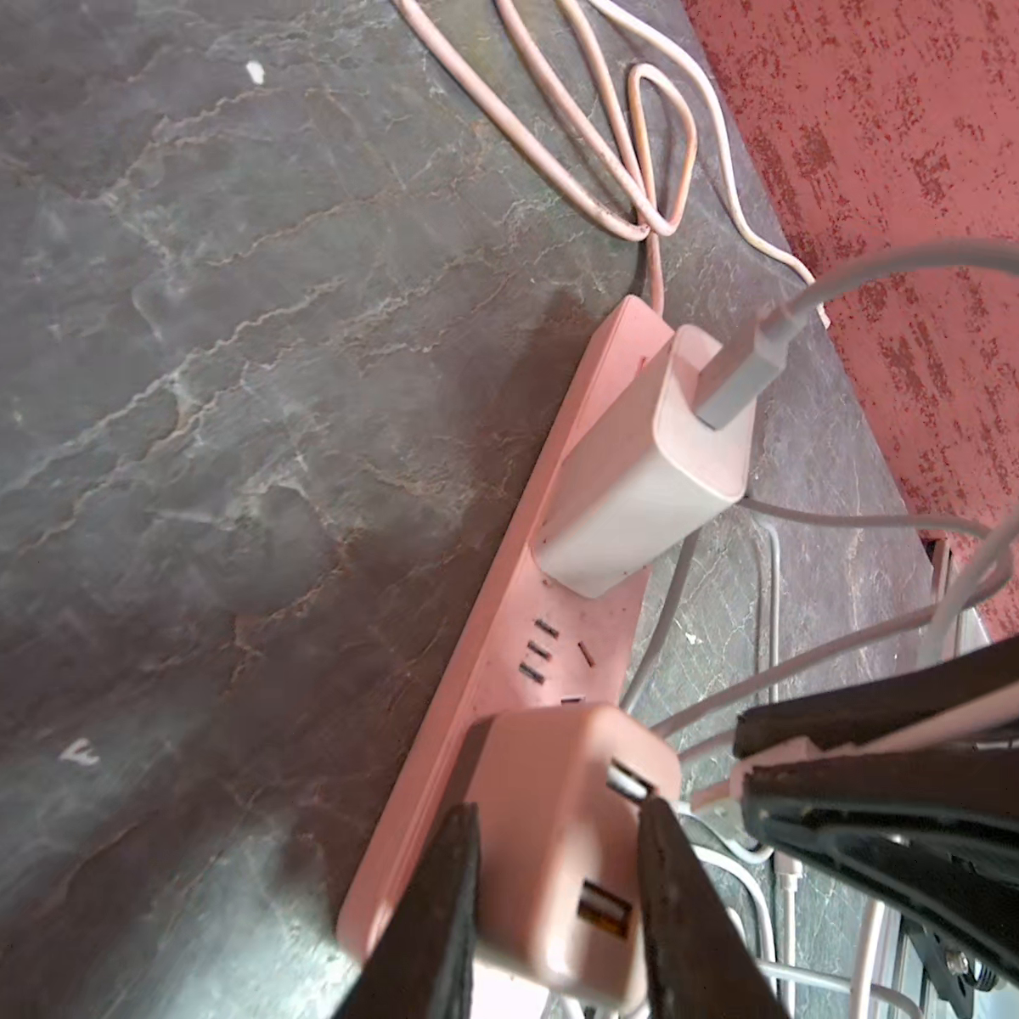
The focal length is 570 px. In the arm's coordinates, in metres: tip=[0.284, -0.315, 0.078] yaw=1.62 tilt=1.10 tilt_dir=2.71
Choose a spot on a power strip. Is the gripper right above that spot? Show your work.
Power strip: pixel (544, 645)
Going straight down, the gripper lands at: (550, 829)
Offset right in the image ≈ 0.030 m
Offset up in the image ≈ 0.039 m
Image right, in the arm's axes = (cos(yaw), sin(yaw)) = (cos(1.62), sin(1.62)) = (-0.049, 0.999)
Image up, in the arm's axes = (-sin(yaw), cos(yaw)) = (-0.999, -0.049)
Move = offset right · image right + offset up · image up = 0.030 · (-0.049, 0.999) + 0.039 · (-0.999, -0.049) = (-0.040, 0.028) m
New position = tip + move = (0.284, -0.315) + (-0.040, 0.028) = (0.244, -0.287) m
Distance to move = √((-0.040)² + 0.028²) = 0.049 m
Lined up (within 0.02 m)? 0.049 ≥ 0.02, so no
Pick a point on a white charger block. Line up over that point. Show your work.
White charger block: pixel (652, 472)
Going straight down, the gripper lands at: (550, 829)
Offset right in the image ≈ 0.023 m
Offset up in the image ≈ 0.068 m
Image right, in the arm's axes = (cos(yaw), sin(yaw)) = (cos(1.62), sin(1.62)) = (-0.049, 0.999)
Image up, in the arm's axes = (-sin(yaw), cos(yaw)) = (-0.999, -0.049)
Move = offset right · image right + offset up · image up = 0.023 · (-0.049, 0.999) + 0.068 · (-0.999, -0.049) = (-0.069, 0.020) m
New position = tip + move = (0.284, -0.315) + (-0.069, 0.020) = (0.215, -0.295) m
Distance to move = √((-0.069)² + 0.020²) = 0.072 m
Lined up before the move (within 0.02 m)? 0.072 ≥ 0.02, so no
